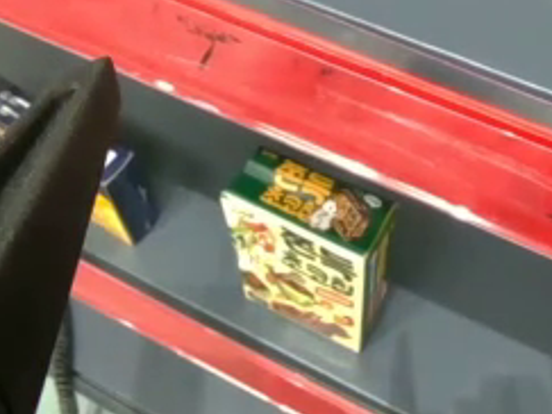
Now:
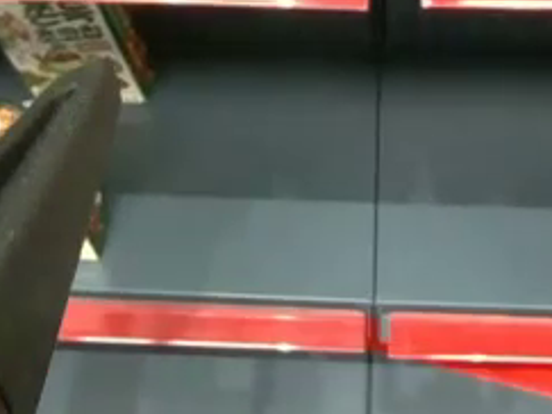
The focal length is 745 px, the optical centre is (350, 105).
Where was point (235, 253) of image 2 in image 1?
[497, 402]
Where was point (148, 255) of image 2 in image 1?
[406, 365]
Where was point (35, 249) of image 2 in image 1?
on the gripper
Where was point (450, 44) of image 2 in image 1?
out of view
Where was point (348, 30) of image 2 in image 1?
out of view
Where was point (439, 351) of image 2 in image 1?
out of view
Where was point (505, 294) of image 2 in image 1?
out of view
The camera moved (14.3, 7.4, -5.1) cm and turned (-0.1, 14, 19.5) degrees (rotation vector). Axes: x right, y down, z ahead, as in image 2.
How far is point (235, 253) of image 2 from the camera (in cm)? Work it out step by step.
In image 1: (497, 402)
Lens distortion: small
With the camera's turn undone = (497, 402) rotated by (0.1, -14, -19.5) degrees = (404, 357)
Parallax in x = 404 - 235 = 169 px
Pixels from centre = 404 - 350 = 54 px
Depth = (focal length × move right - pixels from centre × move ahead) / parallax = (745 × 14.3 - 54 × (-5.1)) / 169 = (10653.5 - (-275.4)) / 169 = 10928.9 / 169 = 64.7 cm
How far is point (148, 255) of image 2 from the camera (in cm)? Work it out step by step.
In image 1: (406, 365)
Lens distortion: small
With the camera's turn undone = (406, 365) rotated by (0.1, -14, -19.5) degrees = (310, 360)
Parallax in x = 310 - 148 = 162 px
Pixels from centre = 310 - 350 = -40 px
Depth = (focal length × move right - pixels from centre × move ahead) / parallax = (745 × 14.3 - (-40) × (-5.1)) / 162 = (10653.5 - 204) / 162 = 10449.5 / 162 = 64.5 cm
